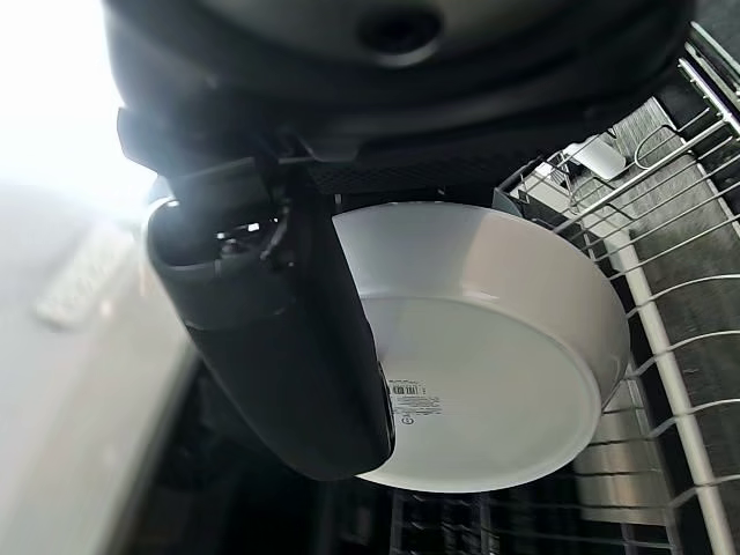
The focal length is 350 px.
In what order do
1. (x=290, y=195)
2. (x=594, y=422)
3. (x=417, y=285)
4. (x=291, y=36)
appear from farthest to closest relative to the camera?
(x=594, y=422) > (x=417, y=285) > (x=290, y=195) > (x=291, y=36)

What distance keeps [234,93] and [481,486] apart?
9.16 inches

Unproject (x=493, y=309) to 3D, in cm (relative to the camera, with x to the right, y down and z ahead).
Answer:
(4.5, 0.8, 12.7)

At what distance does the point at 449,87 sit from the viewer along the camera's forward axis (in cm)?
4.7

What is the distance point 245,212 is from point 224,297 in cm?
1.6

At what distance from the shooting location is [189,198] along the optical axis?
0.060 meters

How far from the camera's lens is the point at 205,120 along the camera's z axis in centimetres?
5.2

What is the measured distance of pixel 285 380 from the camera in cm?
7.5

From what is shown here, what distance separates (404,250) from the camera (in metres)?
0.130

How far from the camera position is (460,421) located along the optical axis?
0.179 metres

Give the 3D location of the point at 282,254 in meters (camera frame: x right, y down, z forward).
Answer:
(-0.015, -0.006, 0.060)

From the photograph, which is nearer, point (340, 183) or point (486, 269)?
point (340, 183)

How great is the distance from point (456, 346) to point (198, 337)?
103 millimetres

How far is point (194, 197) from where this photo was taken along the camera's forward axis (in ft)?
0.196

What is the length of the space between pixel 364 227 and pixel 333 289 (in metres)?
0.067

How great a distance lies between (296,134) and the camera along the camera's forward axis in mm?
53

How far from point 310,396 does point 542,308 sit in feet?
0.318

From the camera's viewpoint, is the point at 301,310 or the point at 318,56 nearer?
the point at 318,56

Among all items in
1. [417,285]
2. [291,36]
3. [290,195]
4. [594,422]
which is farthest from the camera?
[594,422]

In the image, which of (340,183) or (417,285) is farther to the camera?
(417,285)

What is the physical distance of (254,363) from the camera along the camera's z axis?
7.1 centimetres

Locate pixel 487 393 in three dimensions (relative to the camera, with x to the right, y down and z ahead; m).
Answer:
(0.055, 0.049, 0.162)

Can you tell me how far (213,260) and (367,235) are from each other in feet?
0.254
